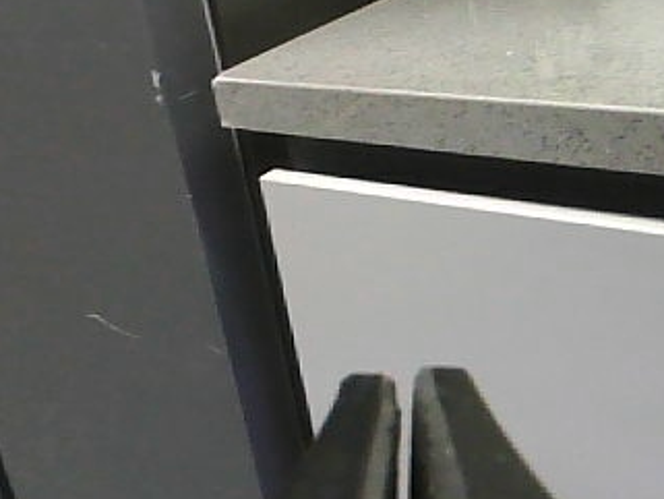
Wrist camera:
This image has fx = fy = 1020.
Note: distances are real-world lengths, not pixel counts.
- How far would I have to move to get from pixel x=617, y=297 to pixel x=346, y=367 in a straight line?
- roughly 0.241 m
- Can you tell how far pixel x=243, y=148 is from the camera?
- About 0.818 m from the camera.
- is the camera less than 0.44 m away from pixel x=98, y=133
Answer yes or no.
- No
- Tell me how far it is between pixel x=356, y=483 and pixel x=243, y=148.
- Roughly 0.737 m in a straight line.
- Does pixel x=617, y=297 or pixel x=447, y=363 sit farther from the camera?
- Pixel x=447, y=363 is deeper.
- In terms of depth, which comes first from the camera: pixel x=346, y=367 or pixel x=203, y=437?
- Pixel x=346, y=367 is closest.
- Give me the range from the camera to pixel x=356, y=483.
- 0.091 m or so.
